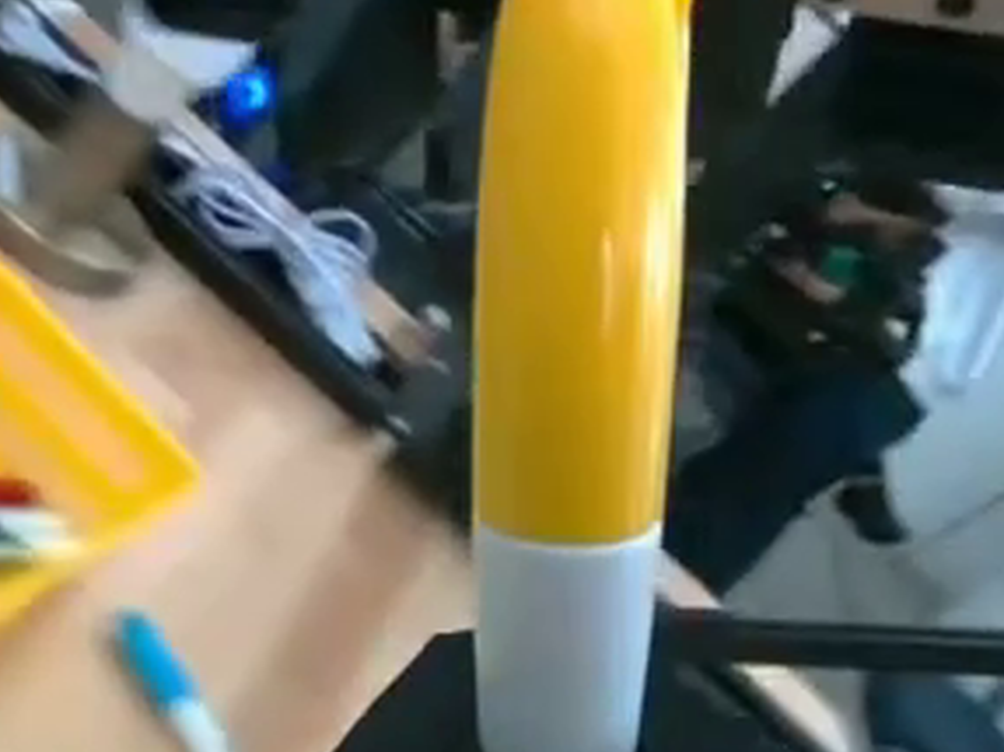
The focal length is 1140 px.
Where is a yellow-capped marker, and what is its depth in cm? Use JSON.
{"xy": [582, 187], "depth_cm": 6.7}
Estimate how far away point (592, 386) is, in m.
0.071
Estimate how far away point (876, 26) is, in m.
0.197
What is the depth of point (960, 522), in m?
4.445
